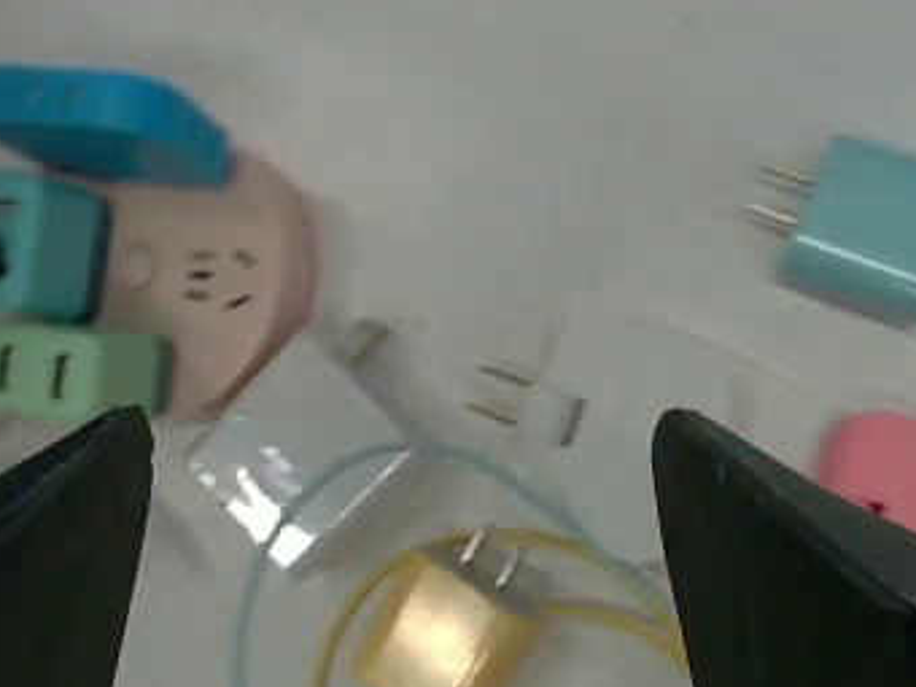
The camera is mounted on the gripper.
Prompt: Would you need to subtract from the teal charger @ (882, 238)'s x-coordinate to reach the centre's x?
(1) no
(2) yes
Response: 2

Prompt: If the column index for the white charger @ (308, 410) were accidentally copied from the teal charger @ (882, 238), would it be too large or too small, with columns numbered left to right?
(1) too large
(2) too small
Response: 1

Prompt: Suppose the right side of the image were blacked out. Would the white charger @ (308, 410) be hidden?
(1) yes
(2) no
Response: 2

